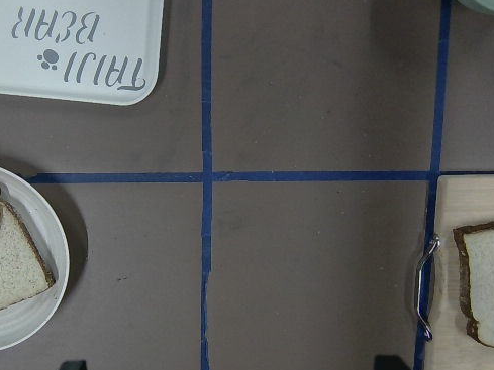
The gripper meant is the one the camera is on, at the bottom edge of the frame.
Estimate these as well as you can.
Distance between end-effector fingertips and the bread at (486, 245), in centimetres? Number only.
43.1

